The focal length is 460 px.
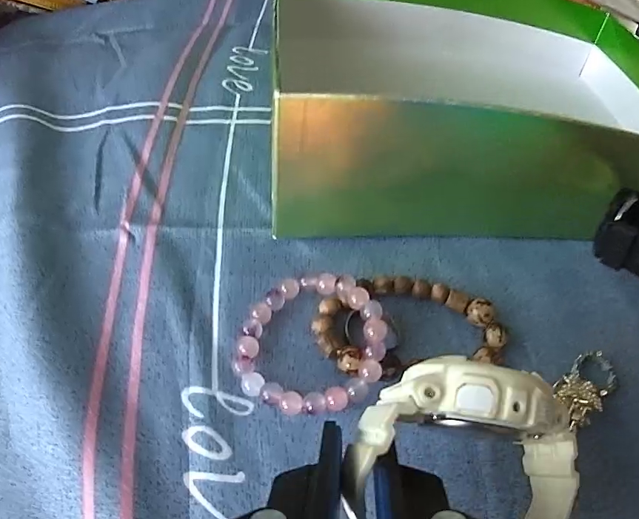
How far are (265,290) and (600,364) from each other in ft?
0.490

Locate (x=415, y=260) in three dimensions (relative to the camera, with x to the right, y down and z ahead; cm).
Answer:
(4.2, 0.0, 19.6)

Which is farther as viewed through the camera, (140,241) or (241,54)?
(241,54)

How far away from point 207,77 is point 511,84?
220 millimetres

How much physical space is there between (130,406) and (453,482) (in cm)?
11.7

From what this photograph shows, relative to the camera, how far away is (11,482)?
124mm

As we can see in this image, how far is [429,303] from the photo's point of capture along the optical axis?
7.20 inches

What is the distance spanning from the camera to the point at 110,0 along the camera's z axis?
363 mm

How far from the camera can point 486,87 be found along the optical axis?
299 millimetres

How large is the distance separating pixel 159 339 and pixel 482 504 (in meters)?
0.133

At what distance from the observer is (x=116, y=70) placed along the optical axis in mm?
287

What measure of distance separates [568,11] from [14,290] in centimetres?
41.6

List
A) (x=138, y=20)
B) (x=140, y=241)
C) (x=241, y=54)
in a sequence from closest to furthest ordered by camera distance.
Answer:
(x=140, y=241) < (x=241, y=54) < (x=138, y=20)

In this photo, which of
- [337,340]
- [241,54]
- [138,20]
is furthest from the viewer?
[138,20]

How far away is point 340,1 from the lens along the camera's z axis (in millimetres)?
293

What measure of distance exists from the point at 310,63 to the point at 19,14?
1.180 ft

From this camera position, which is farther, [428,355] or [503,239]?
[503,239]

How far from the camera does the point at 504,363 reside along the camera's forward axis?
168mm

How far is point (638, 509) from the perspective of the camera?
0.419 ft

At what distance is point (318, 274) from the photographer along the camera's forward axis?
176 mm

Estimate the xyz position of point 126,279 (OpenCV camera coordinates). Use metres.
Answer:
(-0.081, 0.007, 0.180)

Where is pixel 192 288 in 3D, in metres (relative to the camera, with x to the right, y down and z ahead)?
(-0.051, 0.011, 0.180)
